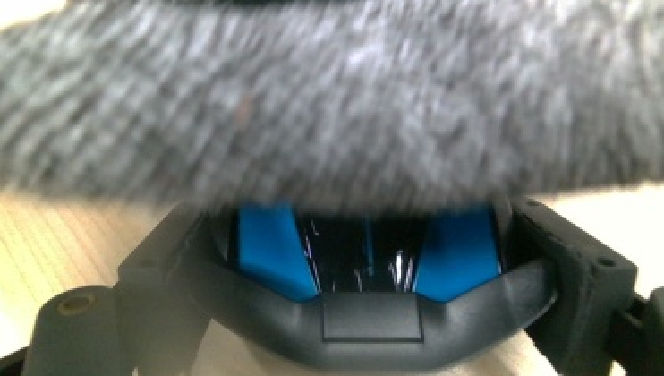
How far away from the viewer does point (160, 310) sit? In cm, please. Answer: 6.5 cm.
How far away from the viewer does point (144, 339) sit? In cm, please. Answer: 6.7 cm.
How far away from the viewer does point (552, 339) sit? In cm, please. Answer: 6.9 cm.
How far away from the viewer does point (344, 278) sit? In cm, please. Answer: 6.8 cm.
